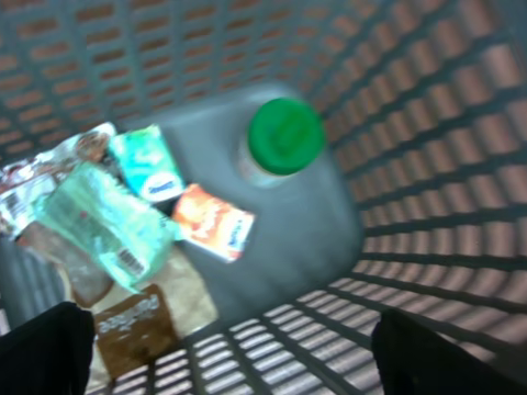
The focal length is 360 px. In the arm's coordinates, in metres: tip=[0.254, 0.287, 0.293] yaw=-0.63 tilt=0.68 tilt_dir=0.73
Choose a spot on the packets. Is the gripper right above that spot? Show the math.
Packets: pixel (113, 224)
Spot straight below the gripper: (183, 285)
Error right in the picture ≈ -0.062 m
Error up in the picture ≈ 0.053 m
Picture right, in the arm's axes = (cos(yaw), sin(yaw)) = (cos(-0.63), sin(-0.63)) = (0.808, -0.589)
Picture up, in the arm's axes = (-sin(yaw), cos(yaw)) = (0.589, 0.808)
Move = error right × picture right + error up × picture up = -0.062 × (0.808, -0.589) + 0.053 × (0.589, 0.808) = (-0.019, 0.079) m
Goal = tip + move = (0.254, 0.287) + (-0.019, 0.079) = (0.235, 0.366) m
Length of the move = √((-0.019)² + 0.079²) = 0.081 m
Lined up (within 0.02 m)? 0.081 ≥ 0.02, so no
